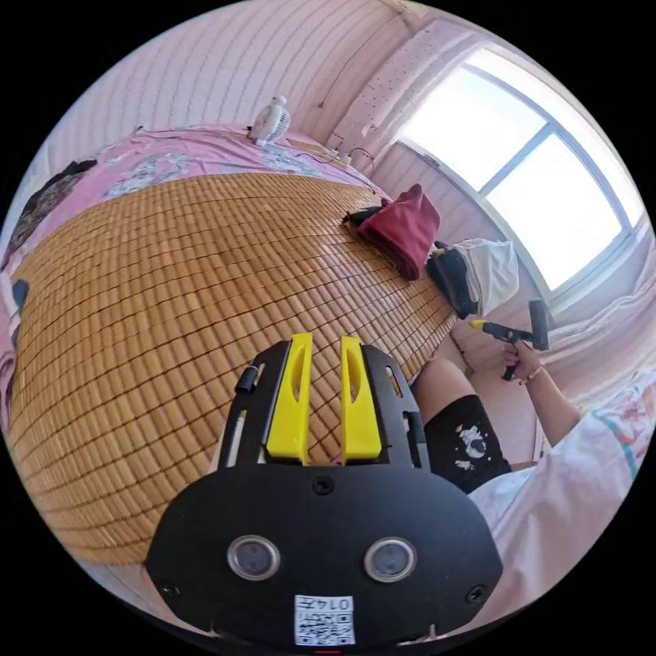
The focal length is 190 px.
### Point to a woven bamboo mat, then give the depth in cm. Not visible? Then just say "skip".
column 171, row 286, 22.4 cm

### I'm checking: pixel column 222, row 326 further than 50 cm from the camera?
no

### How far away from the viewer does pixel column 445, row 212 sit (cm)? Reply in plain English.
104.5 cm from the camera.

